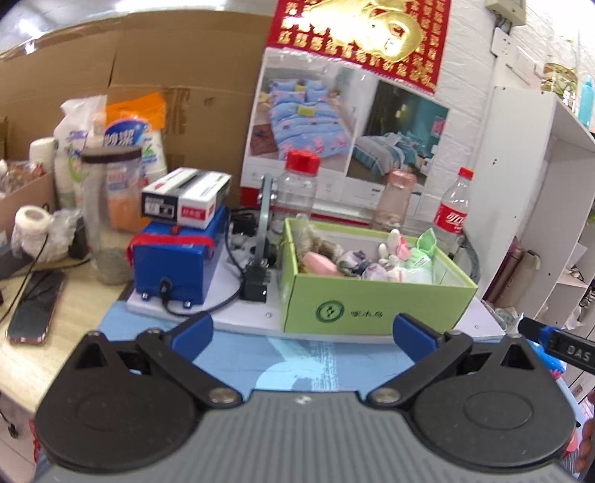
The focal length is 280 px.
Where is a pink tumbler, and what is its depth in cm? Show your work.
Location: (396, 200)
Opposite edges: (380, 196), (408, 206)
Span in pixels = sqrt((408 - 380)^2 + (206 - 196)^2) = 30 px
Actual span: about 5.5 cm
Distance from the camera = focal length * actual span / span in pixels = 280 * 5.5 / 30 = 51.3 cm
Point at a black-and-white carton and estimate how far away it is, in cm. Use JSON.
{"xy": [185, 196], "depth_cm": 33.7}
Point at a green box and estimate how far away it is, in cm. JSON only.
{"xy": [372, 301], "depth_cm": 32.4}
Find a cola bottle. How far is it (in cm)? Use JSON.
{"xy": [453, 207], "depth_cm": 47.8}
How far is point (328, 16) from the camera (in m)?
0.40
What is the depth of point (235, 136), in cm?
50.5
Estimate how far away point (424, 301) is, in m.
0.34
